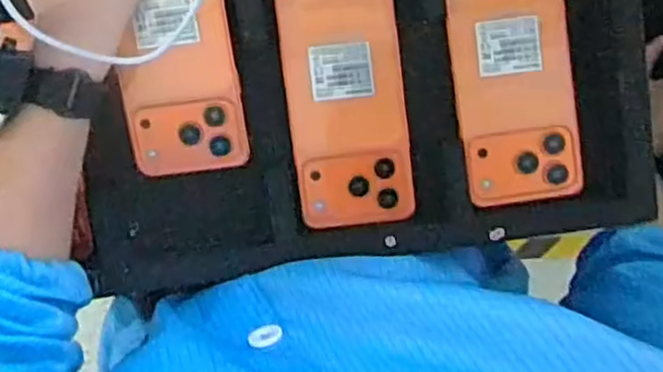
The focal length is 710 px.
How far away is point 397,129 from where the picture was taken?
466 mm

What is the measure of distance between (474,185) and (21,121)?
0.28 metres

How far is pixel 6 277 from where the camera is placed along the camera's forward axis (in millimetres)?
390

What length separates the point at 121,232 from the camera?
0.49 metres

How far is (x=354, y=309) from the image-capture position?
16.61 inches

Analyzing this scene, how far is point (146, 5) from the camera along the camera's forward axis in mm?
435

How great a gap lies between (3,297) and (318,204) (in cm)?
19.4

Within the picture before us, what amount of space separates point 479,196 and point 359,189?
0.256 feet

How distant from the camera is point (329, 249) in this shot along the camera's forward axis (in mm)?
473

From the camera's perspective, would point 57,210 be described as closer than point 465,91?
Yes

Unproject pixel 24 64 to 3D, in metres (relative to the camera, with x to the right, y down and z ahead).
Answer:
(-0.168, -0.067, 0.391)

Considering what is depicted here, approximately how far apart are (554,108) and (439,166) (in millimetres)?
83

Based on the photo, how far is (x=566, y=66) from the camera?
0.45 meters

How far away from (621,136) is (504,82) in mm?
82

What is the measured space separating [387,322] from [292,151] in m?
0.13

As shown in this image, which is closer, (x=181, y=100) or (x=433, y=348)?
(x=433, y=348)

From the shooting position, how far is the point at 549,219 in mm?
460

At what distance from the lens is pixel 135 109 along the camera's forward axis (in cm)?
46.3

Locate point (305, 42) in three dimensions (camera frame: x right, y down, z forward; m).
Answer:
(-0.017, -0.094, 0.461)

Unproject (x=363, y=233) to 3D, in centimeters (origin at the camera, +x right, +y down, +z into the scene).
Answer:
(2.1, 3.1, 47.2)
